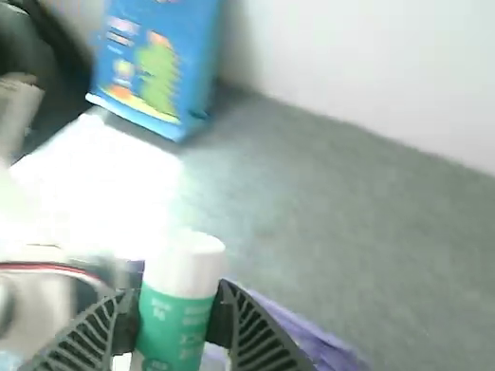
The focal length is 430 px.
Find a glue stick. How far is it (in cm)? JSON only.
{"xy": [182, 275], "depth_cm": 11.7}
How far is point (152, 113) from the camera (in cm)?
67.6
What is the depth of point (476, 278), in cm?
41.3
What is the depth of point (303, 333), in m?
0.417
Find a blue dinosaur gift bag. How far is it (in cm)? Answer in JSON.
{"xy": [156, 45], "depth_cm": 63.8}
